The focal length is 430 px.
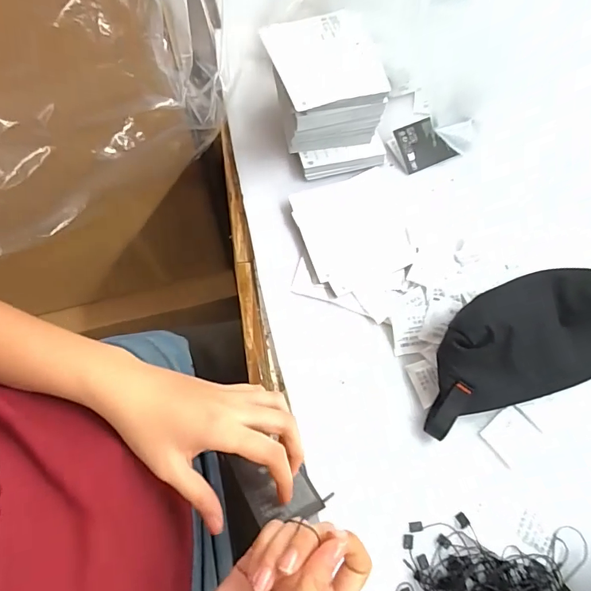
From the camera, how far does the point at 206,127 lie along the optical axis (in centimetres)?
46.7

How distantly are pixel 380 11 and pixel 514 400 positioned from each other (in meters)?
0.384

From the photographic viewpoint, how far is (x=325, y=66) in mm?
462

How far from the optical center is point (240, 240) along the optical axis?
1.476 feet

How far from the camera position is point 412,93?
0.524m

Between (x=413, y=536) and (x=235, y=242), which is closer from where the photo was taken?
(x=413, y=536)

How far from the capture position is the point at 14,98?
1.228ft

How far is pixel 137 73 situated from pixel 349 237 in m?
0.243

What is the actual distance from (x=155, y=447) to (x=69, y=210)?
1.086ft

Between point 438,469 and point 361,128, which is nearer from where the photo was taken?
point 438,469

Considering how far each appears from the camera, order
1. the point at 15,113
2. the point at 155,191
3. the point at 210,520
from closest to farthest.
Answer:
the point at 210,520 < the point at 15,113 < the point at 155,191

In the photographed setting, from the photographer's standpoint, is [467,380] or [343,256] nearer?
[467,380]

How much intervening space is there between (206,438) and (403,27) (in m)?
0.424

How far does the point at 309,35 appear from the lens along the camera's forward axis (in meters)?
0.431

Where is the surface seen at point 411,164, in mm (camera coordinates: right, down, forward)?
(128, -146, 480)

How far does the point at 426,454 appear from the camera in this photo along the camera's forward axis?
1.199ft

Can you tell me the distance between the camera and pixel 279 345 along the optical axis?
402 mm

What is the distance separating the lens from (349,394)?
38.3 cm

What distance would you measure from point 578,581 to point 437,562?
11.0 centimetres

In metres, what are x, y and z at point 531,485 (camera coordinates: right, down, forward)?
(0.198, 0.159, 0.364)

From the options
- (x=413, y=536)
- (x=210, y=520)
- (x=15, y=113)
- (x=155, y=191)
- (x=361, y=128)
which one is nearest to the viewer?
(x=210, y=520)

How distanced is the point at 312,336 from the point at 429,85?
34.6cm

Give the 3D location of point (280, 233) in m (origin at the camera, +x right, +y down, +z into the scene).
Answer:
(-0.015, -0.063, 0.439)
